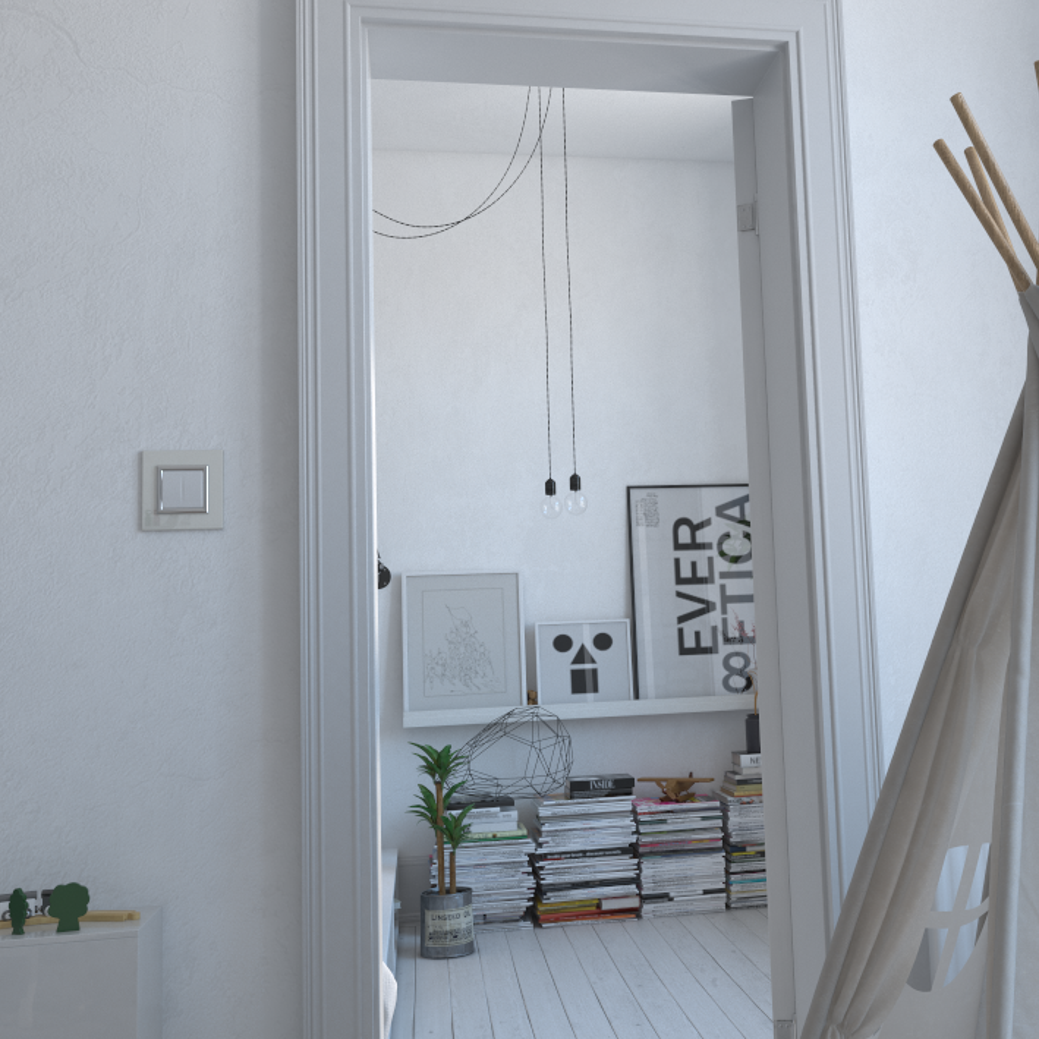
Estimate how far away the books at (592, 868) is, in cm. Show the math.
Opposite edges: (535, 870), (638, 864)
True span ≈ 37.3 cm
Apparent span = √((638 − 535)² + (870 − 864)²) = 103 px
Focal length ≈ 1300 px
Distance from the camera = focal length × true span / apparent span = 1300 × 37.3 / 103 = 470.8 cm
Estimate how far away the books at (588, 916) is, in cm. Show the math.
Opposite edges: (537, 921), (640, 912)
True span ≈ 37.1 cm
Apparent span = √((640 − 537)² + (921 − 912)²) = 103 px
Distance from the camera = focal length × true span / apparent span = 1300 × 37.1 / 103 = 468.3 cm
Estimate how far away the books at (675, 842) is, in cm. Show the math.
Opposite edges: (638, 845), (722, 842)
True span ≈ 31.0 cm
Apparent span = √((722 − 638)² + (845 − 842)²) = 84 px
Distance from the camera = focal length × true span / apparent span = 1300 × 31.0 / 84 = 479.8 cm
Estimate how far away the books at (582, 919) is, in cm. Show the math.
Opposite edges: (537, 921), (638, 913)
True span ≈ 37.1 cm
Apparent span = √((638 − 537)² + (921 − 913)²) = 101 px
Distance from the camera = focal length × true span / apparent span = 1300 × 37.1 / 101 = 477.5 cm
